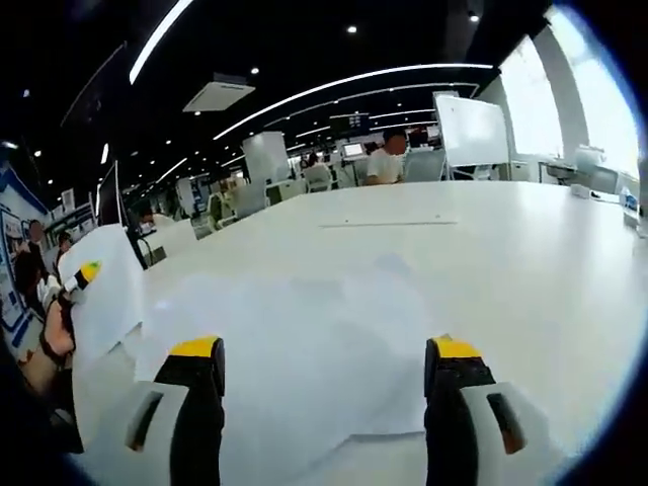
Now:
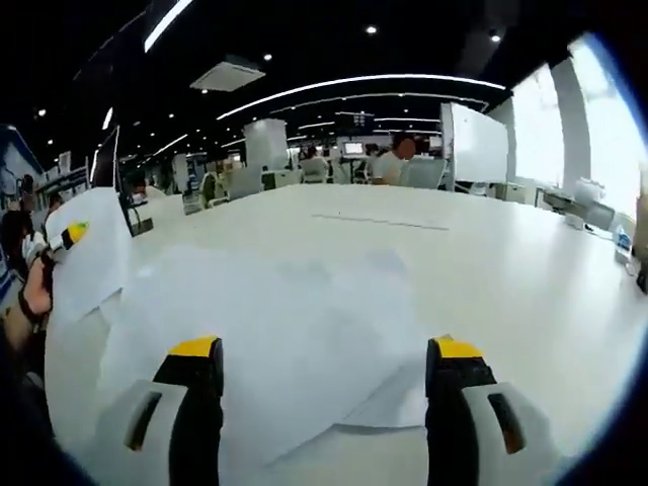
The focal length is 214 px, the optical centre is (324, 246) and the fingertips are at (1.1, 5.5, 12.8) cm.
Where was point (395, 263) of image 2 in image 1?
[403, 266]
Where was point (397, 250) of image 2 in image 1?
[403, 251]
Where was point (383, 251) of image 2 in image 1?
[389, 254]
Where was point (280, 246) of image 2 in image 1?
[290, 263]
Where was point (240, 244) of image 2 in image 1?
[251, 266]
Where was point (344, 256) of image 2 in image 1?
[353, 266]
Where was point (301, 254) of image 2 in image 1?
[310, 269]
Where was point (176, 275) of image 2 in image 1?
[191, 305]
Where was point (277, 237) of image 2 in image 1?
[286, 254]
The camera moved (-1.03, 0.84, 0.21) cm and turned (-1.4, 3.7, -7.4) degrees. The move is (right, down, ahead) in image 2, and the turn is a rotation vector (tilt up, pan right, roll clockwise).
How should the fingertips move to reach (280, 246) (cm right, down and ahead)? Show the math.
Same point in image 1: (290, 263)
Lens distortion: small
Corrected for the turn = (290, 263) rotated by (1.4, -3.7, 7.4) degrees = (274, 252)
Disparity in x = 274 - 280 = -6 px, too small to triangulate
Depth ~ 31.7 cm
Right of the camera = (x - centre x) * depth / focal length = (280 - 324) * 31.7 / 214 = -6.5 cm
Down from the camera = (y - centre y) * depth / focal length = (246 - 246) * 31.7 / 214 = 0.0 cm
From the fingertips = (right, down, depth) - fingertips = (-6.5, 0.0, 31.7) - (1.1, 5.5, 12.8) = (-7.6, -5.5, 18.9) cm
Would the fingertips close on that exact spot? no
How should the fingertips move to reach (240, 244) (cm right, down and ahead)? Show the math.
Same point in image 1: (251, 266)
Lens distortion: small
Corrected for the turn = (251, 266) rotated by (1.4, -3.7, 7.4) degrees = (234, 250)
Disparity in x = 234 - 240 = -6 px, too small to triangulate
Depth ~ 33.8 cm
Right of the camera ~ -13.9 cm
Down from the camera ~ -0.3 cm
From the fingertips = (right, down, depth) - fingertips = (-13.9, -0.3, 33.8) - (1.1, 5.5, 12.8) = (-15.0, -5.8, 21.0) cm
Would the fingertips close on that exact spot? no
